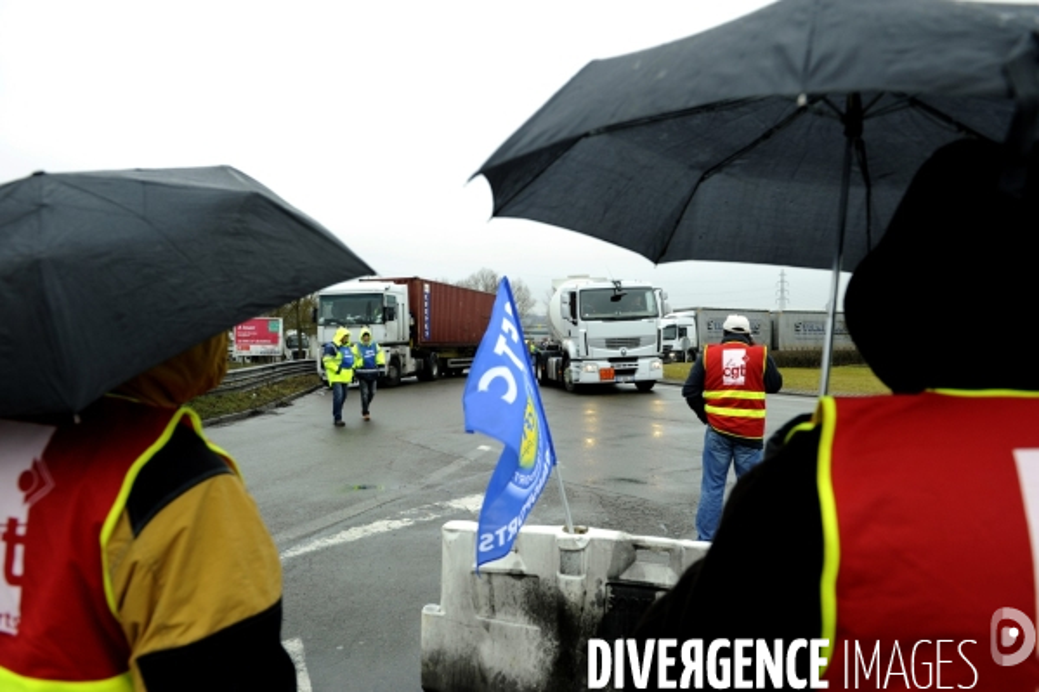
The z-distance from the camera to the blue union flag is 3.55 meters.
